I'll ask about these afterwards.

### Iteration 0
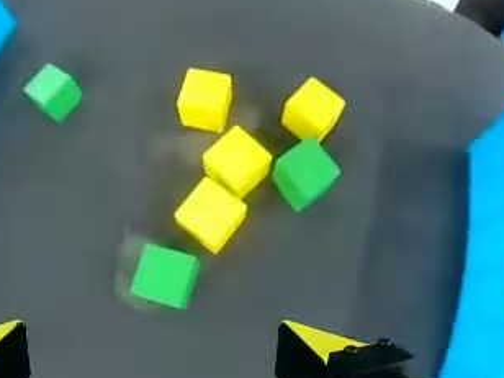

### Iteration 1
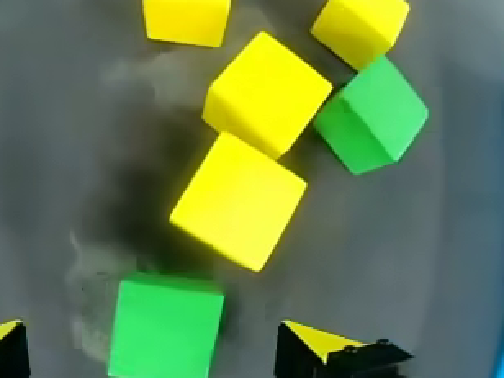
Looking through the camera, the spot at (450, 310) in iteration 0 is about 212 mm away.

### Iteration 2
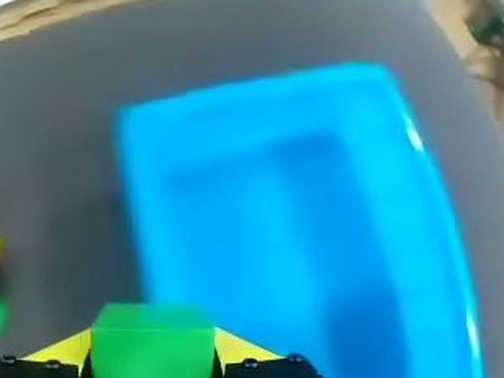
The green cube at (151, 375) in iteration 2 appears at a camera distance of 86 mm.
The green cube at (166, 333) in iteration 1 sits 87 mm from the camera.
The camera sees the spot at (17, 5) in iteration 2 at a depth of 1102 mm.
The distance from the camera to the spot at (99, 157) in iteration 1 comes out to 115 mm.
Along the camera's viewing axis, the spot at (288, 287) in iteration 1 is 124 mm out.
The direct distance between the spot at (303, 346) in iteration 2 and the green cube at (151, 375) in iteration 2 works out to 149 mm.
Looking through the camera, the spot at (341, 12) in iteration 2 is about 333 mm away.
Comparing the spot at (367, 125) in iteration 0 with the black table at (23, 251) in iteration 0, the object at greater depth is the spot at (367, 125) in iteration 0.
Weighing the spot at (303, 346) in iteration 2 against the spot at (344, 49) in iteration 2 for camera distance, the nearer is the spot at (303, 346) in iteration 2.
